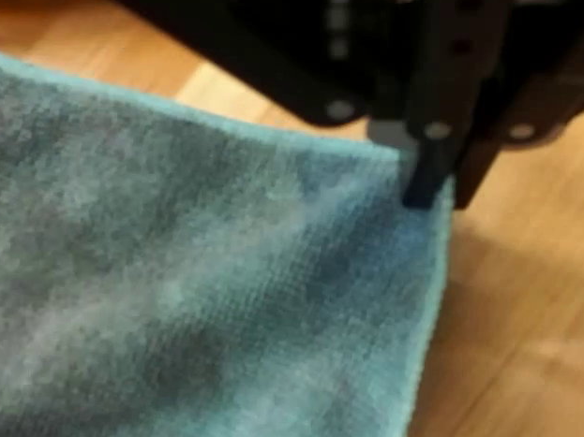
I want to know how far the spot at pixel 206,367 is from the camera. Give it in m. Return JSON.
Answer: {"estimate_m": 0.166}
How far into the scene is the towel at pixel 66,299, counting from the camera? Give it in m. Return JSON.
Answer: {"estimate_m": 0.175}
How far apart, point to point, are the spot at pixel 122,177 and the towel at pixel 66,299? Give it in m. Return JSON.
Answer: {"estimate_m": 0.036}
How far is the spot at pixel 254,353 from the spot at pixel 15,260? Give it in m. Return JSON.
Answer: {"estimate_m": 0.069}
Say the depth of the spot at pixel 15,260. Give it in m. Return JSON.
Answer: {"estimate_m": 0.182}
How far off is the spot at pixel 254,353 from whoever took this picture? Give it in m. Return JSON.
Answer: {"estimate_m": 0.167}
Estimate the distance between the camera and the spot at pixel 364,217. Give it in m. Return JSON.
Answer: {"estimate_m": 0.172}
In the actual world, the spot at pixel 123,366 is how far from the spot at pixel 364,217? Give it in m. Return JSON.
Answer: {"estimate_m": 0.069}
